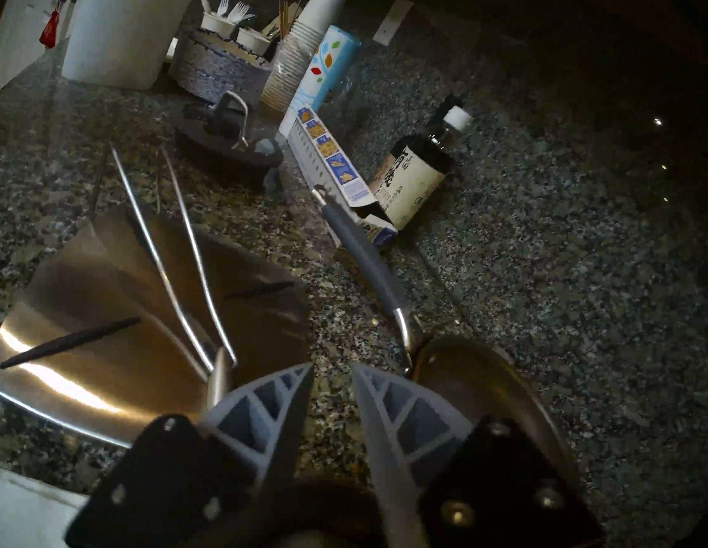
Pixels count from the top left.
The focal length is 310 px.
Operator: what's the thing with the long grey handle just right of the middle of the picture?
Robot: it's a frying pan, partly hidden behind the gripper.
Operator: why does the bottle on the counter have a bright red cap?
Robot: the bottle's cap is actually white, not red.
Operator: Between the spot at (146, 51) and the spot at (274, 299), which is further from where the shot was taken?
Robot: The spot at (146, 51)
Operator: What is the true 3D distance from the spot at (170, 439) to the spot at (535, 176)? Spell it out.
Robot: Four hundred sixty-one millimetres
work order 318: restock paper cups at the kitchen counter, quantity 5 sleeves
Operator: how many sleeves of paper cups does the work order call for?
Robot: it calls for 5 sleeves of paper cups.
Operator: I'm wondering how far the point at pixel (111, 322) is from the spot at (478, 141). Spell it out.
Robot: Five hundred millimetres
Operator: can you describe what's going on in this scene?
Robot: a two-fingered gripper is reaching over a dim, speckled stone countertop. there's a pan with a long handle, a shiny metal piece with two long prongs or handles, a bottle and a long box. farther back are stacked cups and some containers holding forks.
Operator: depth of the point at pixel (111, 322)
Spell it out.
Robot: One hundred fifty-one millimetres
